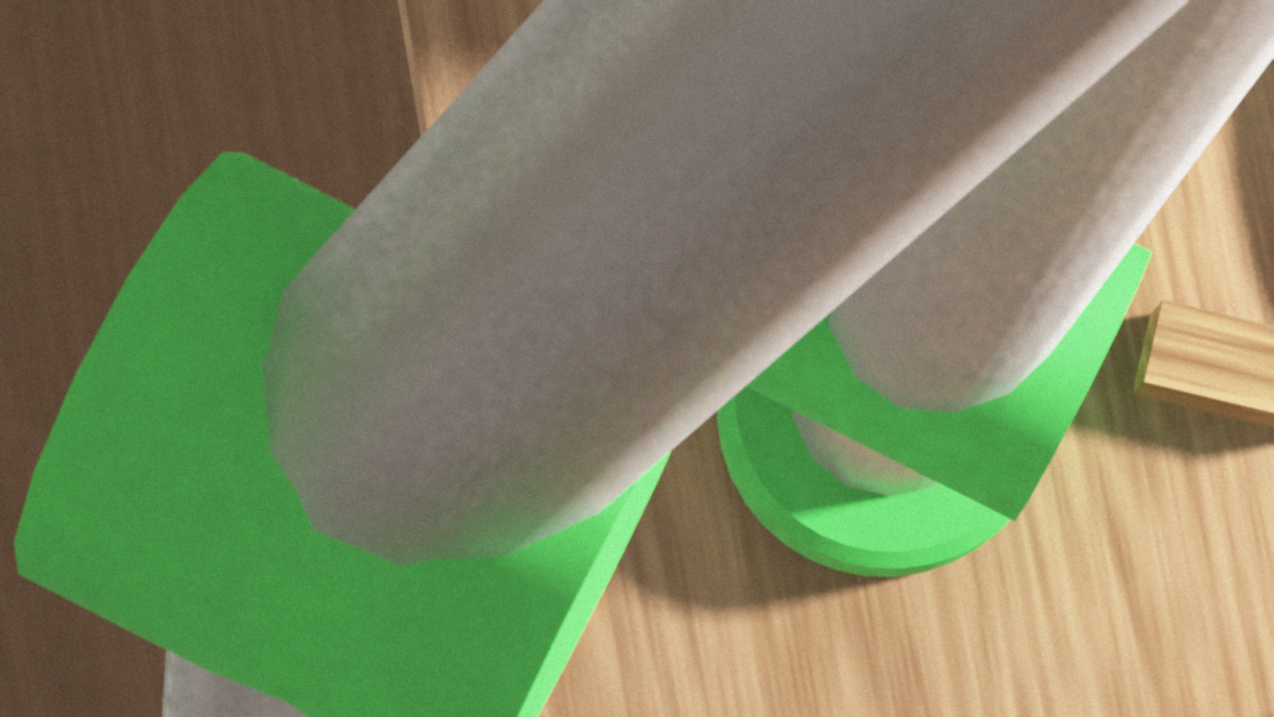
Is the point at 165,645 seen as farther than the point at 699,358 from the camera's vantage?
Yes

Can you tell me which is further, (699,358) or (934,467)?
(934,467)

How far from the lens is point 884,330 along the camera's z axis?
30.79 inches

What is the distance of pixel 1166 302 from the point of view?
1040 millimetres

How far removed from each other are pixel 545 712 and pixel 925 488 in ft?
0.394

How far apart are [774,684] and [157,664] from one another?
72.2 cm

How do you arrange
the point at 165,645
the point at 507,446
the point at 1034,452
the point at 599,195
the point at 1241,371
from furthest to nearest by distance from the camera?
1. the point at 1241,371
2. the point at 1034,452
3. the point at 165,645
4. the point at 507,446
5. the point at 599,195

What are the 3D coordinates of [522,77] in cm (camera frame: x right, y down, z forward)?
(-1.4, -3.4, 47.0)

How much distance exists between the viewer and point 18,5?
1.769 m

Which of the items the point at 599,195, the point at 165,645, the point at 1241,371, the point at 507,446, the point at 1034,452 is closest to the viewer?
the point at 599,195

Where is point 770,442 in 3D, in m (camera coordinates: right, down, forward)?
(0.035, 0.022, 1.025)

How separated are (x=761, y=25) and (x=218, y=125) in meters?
1.349

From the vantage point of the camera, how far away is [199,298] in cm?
53.2

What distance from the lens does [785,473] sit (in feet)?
3.361

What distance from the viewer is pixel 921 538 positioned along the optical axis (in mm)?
1022

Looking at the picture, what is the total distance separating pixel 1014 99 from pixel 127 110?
1.364 meters

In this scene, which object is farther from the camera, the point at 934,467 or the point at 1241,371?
the point at 1241,371

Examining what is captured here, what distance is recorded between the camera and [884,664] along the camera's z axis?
1.052 m

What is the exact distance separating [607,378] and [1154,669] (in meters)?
0.593

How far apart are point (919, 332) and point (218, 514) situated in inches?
10.14

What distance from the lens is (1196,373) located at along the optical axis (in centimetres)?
103.8

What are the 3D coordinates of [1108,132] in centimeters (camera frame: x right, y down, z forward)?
(6.7, -3.2, 55.5)

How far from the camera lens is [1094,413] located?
3.484 feet
